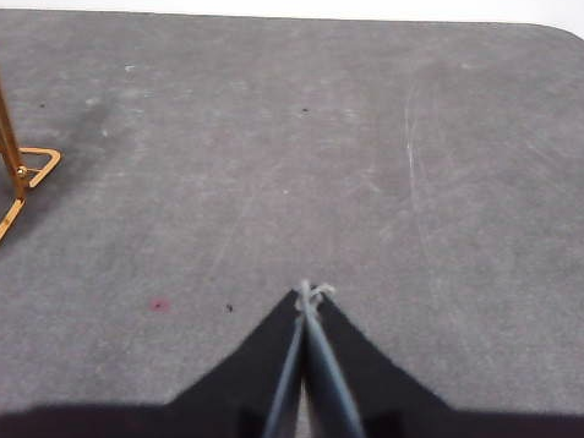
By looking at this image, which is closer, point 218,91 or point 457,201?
point 457,201

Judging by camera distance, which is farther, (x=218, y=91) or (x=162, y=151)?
(x=218, y=91)

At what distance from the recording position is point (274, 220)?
0.354 m

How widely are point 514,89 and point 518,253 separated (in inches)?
10.70

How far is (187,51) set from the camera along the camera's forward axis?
597 mm

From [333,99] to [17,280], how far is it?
1.031 feet

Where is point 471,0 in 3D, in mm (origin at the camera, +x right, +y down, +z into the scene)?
(236, -288, 709)

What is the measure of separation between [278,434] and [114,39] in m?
0.606

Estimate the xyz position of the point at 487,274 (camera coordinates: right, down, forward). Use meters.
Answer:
(0.114, 0.032, 0.319)

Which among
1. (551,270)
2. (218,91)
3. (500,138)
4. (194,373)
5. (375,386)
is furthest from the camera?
(218,91)

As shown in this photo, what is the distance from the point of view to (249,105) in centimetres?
49.1

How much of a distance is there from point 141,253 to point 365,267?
0.425 ft

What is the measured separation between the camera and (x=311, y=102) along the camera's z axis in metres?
0.504

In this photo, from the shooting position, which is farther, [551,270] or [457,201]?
[457,201]

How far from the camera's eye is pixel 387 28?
27.43 inches

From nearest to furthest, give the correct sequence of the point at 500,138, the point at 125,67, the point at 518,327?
1. the point at 518,327
2. the point at 500,138
3. the point at 125,67

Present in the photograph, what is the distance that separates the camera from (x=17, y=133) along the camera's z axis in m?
0.431

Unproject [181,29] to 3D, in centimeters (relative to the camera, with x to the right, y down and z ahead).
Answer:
(-13.1, -22.6, 65.6)

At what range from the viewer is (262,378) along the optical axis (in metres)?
0.088

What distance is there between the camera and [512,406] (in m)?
0.249

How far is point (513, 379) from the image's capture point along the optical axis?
26.1 centimetres

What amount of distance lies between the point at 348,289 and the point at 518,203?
15.5cm

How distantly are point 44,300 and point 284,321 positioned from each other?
222 millimetres
